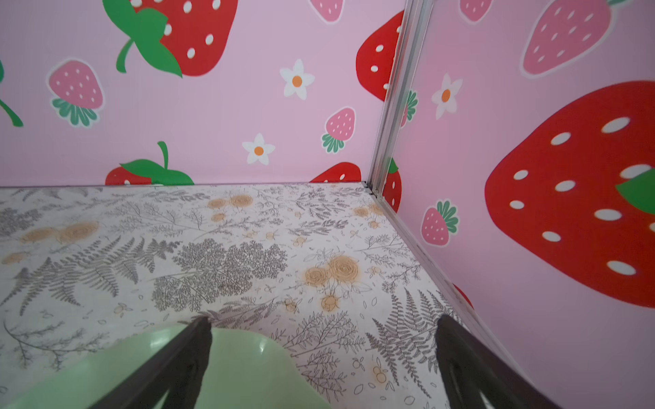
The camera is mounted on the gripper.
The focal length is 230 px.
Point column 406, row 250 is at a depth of 36.1 cm.
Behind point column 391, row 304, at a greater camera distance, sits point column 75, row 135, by 10.8 cm.
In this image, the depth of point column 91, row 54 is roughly 34.4 cm.
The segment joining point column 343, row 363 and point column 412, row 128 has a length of 39.1 cm.
